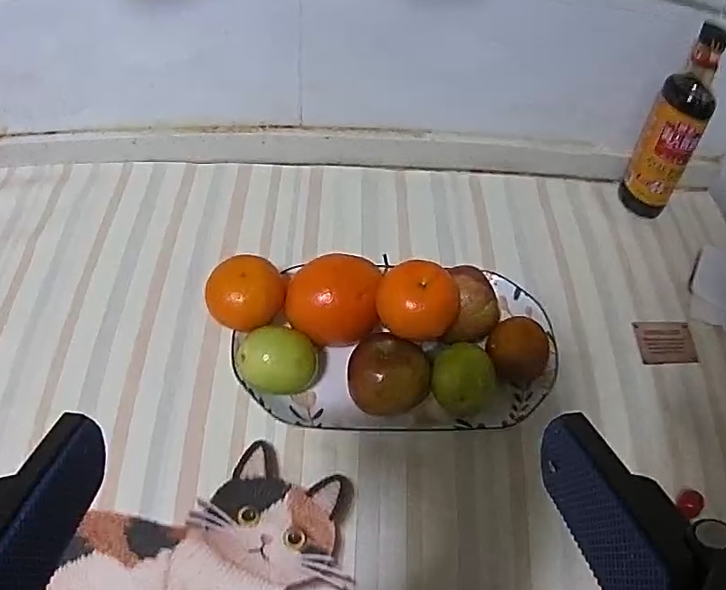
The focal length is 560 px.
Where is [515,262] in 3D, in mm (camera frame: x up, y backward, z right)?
(32, -555, 157)

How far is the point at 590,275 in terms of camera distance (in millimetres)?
552

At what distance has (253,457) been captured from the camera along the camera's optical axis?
1.394ft

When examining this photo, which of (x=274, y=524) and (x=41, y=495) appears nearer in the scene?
(x=41, y=495)

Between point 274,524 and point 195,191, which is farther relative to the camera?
point 195,191

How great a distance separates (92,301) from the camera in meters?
0.49

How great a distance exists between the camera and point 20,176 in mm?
586

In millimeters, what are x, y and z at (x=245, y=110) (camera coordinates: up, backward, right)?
(200, -571, -126)

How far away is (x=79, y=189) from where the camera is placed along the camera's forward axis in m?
0.58

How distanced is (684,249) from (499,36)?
334 millimetres

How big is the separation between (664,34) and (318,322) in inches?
18.31

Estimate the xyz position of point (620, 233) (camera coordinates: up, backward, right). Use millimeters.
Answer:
(66, -591, 299)

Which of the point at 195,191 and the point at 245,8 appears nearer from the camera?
the point at 245,8

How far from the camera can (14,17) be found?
44.0 centimetres

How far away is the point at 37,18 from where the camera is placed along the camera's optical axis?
44.6cm

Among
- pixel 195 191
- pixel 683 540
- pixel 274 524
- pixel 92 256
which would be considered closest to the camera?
pixel 683 540

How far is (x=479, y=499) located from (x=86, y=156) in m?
0.56

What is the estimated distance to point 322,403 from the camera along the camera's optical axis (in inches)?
17.60

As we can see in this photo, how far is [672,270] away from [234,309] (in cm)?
47.8

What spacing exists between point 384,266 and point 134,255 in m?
0.25

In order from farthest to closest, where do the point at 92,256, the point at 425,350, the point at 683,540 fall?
the point at 92,256 → the point at 425,350 → the point at 683,540

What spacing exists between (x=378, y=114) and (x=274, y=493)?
0.40 metres

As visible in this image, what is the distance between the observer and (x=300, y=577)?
14.66 inches
